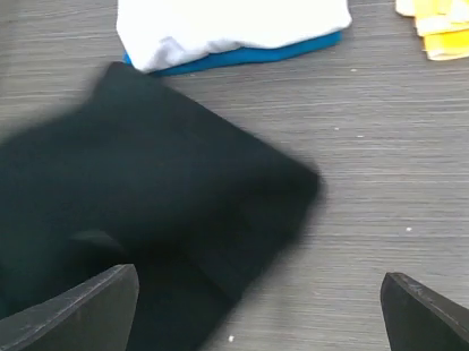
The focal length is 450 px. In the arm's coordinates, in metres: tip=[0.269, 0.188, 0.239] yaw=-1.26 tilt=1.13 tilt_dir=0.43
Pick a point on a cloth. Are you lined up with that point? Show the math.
Cloth: at (186, 10)
Spot straight below the gripper: (325, 316)
Offset right in the picture ≈ -0.103 m
Offset up in the picture ≈ 0.251 m
Picture right, in the arm's axes = (cos(yaw), sin(yaw)) = (cos(-1.26), sin(-1.26)) = (0.306, -0.952)
Picture up, in the arm's axes = (-sin(yaw), cos(yaw)) = (0.952, 0.306)
Move = offset right × picture right + offset up × picture up = -0.103 × (0.306, -0.952) + 0.251 × (0.952, 0.306) = (0.207, 0.175) m
Goal = tip + move = (0.269, 0.188) + (0.207, 0.175) = (0.476, 0.363) m
Length of the move = √(0.207² + 0.175²) = 0.271 m
Lined up (within 0.02 m)? 0.271 ≥ 0.02, so no
